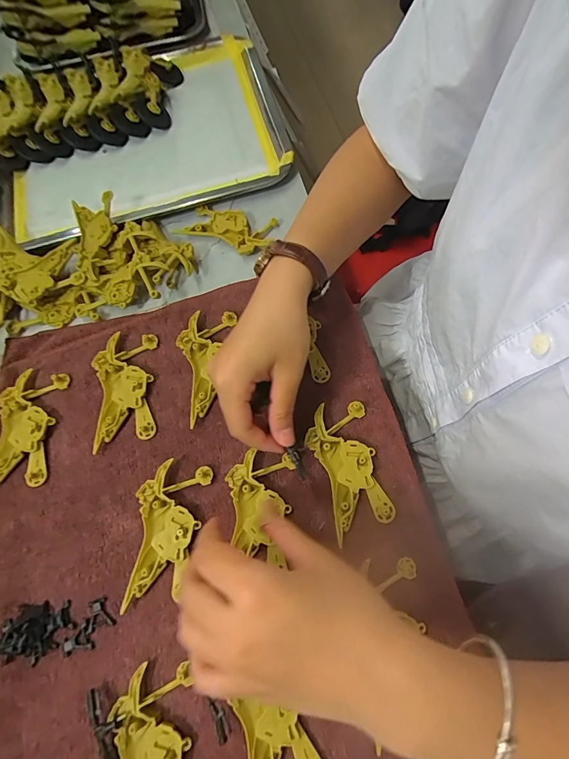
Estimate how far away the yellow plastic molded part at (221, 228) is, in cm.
39.1
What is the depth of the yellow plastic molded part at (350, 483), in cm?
29.7
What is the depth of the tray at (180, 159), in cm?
44.5
